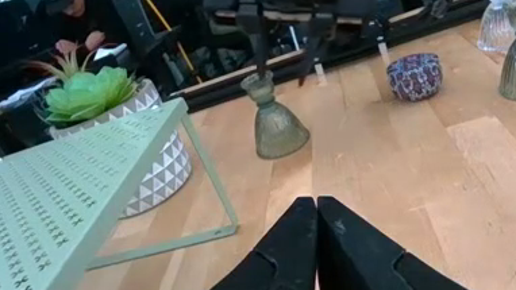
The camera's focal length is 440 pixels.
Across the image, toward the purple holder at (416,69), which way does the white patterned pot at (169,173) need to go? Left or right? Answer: right
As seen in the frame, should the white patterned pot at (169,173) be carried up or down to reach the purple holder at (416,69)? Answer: up
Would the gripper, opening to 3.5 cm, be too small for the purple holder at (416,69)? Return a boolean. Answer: True
